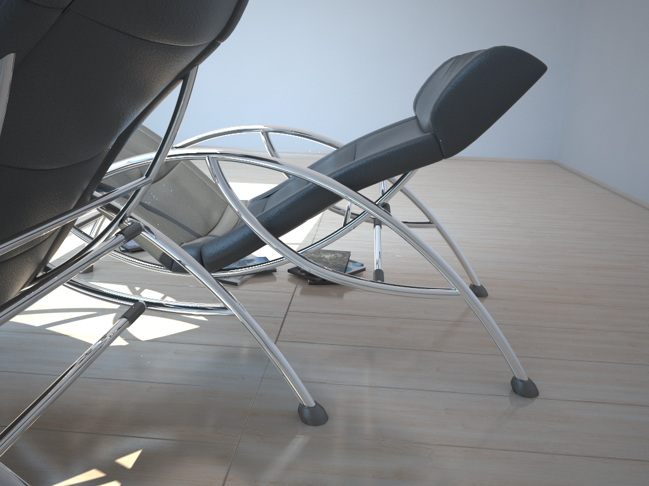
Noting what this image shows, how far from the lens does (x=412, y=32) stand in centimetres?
590

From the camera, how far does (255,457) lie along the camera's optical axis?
1325 mm

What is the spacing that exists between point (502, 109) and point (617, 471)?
0.91 m

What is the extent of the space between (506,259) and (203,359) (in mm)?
1705

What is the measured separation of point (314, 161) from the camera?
5828mm

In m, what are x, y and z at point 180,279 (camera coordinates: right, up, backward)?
(-0.62, -0.16, -2.43)

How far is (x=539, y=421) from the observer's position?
4.92ft

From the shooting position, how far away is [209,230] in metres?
1.98

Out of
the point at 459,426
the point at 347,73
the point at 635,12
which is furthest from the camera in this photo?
the point at 347,73

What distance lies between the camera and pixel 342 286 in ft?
7.88

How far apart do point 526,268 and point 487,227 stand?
0.76 metres

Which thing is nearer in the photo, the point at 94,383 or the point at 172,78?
the point at 172,78

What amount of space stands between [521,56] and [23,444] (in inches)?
60.4

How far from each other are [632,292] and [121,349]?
6.87 feet

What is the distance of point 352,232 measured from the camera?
3.23 meters

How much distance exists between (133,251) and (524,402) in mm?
1967

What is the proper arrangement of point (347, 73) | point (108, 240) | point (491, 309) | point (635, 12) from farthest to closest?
point (347, 73), point (635, 12), point (491, 309), point (108, 240)

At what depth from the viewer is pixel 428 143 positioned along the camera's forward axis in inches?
58.3

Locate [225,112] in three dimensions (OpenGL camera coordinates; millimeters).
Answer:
(-1112, 1467, -6299)

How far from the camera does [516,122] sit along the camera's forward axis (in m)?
6.07

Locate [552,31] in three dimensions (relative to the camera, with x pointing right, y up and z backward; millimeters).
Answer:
(2350, 2180, -5780)

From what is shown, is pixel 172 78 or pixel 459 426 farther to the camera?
pixel 459 426

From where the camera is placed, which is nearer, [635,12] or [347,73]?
[635,12]
